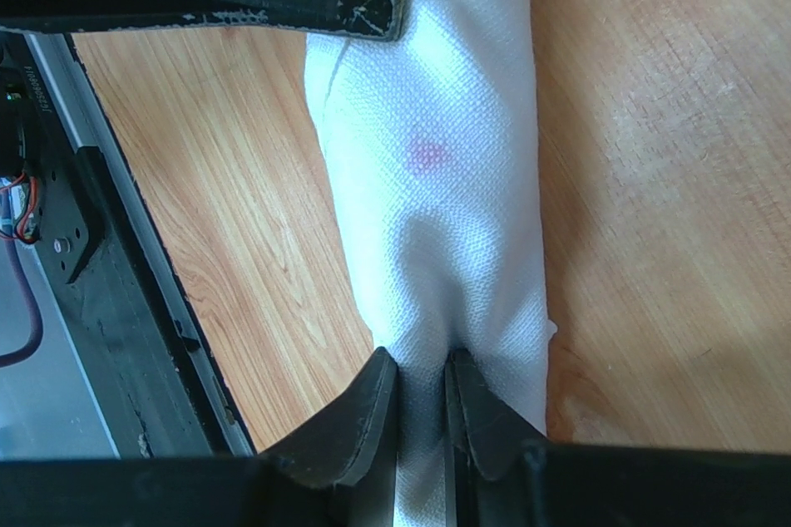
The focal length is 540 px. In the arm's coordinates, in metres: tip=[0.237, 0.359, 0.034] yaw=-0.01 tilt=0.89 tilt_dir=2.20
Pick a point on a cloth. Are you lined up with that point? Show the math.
Cloth: pixel (421, 100)
Where the gripper would land if it went straight down: (461, 340)
Error right in the image ≈ 0.014 m, after correcting for the viewing angle (in raw pixels, the point is left of the landing spot)
Error up in the image ≈ 0.065 m
Image right, in the arm's axes = (cos(yaw), sin(yaw)) = (cos(-0.01), sin(-0.01)) = (1.000, -0.010)
Image up, in the arm's axes = (-sin(yaw), cos(yaw)) = (0.010, 1.000)
Move = error right * image right + error up * image up = 0.014 * (1.000, -0.010) + 0.065 * (0.010, 1.000) = (0.015, 0.065) m
Goal = tip + move = (0.237, 0.359) + (0.015, 0.065) = (0.252, 0.424) m
Length of the move = sqrt(0.015^2 + 0.065^2) = 0.067 m
Lined up (within 0.02 m)? 0.067 >= 0.02, so no
